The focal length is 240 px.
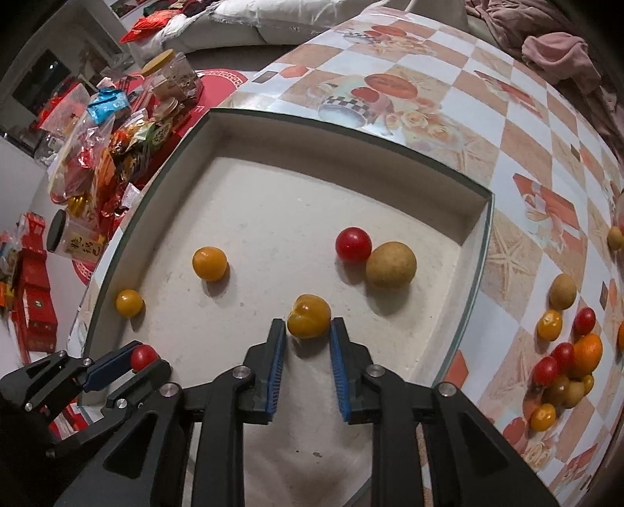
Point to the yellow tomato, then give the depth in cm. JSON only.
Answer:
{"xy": [309, 316], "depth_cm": 11.1}

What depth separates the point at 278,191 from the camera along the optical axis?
0.157m

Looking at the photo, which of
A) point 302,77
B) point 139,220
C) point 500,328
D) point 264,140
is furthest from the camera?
point 302,77

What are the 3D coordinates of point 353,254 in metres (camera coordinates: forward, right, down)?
(0.122, 0.025, -0.006)

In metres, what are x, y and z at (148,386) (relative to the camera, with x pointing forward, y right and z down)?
(0.110, -0.096, 0.073)

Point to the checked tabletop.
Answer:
(519, 164)

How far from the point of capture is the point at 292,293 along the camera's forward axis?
0.137 m

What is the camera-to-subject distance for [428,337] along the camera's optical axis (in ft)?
0.392

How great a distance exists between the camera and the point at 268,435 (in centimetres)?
11.8

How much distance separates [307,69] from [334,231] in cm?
19.7

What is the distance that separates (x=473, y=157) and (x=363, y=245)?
0.421ft

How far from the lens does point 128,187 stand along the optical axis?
38.6 centimetres

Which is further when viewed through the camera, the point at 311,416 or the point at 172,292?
the point at 172,292

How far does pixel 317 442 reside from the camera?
11.4cm

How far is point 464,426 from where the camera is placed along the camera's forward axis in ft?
0.157

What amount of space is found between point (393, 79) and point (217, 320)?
10.31 inches

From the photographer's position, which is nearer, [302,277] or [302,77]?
[302,277]

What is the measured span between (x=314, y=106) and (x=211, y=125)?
0.292ft

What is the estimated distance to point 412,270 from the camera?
0.111 m
